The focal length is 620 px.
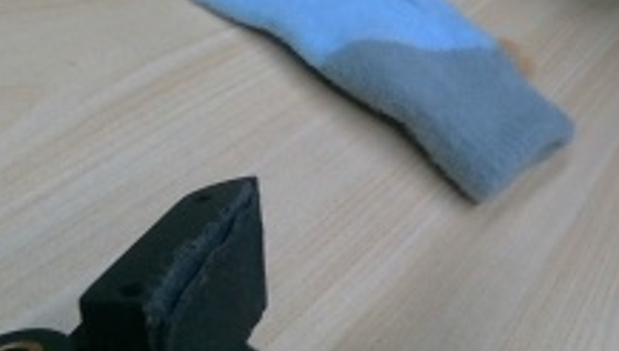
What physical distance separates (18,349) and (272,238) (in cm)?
9.2

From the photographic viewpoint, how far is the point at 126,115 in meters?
0.174

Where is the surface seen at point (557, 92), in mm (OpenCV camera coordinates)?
(97, -33, 231)

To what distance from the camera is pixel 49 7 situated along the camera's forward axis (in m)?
0.192

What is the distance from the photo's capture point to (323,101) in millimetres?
196

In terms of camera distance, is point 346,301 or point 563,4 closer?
point 346,301

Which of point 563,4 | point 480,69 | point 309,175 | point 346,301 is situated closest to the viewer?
point 346,301

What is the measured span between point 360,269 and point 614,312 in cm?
7.9

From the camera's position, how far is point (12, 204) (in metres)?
0.151

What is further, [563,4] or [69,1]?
[563,4]

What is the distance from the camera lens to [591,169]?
0.208 m

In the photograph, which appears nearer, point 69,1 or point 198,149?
point 198,149

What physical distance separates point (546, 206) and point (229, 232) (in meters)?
0.135

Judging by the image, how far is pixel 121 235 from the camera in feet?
0.499

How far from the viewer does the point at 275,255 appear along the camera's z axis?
0.517 feet

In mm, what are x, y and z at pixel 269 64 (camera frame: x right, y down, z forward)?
(-12, -35, 200)

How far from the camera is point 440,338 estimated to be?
0.501ft

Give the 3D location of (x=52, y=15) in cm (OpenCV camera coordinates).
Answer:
(-7.0, -4.5, 19.0)

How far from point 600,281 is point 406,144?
73mm

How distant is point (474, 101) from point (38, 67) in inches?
4.77

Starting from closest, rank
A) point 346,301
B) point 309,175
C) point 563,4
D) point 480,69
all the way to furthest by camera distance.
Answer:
point 346,301, point 309,175, point 480,69, point 563,4

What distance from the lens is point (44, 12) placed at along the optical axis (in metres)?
0.190

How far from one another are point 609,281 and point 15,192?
0.161 metres
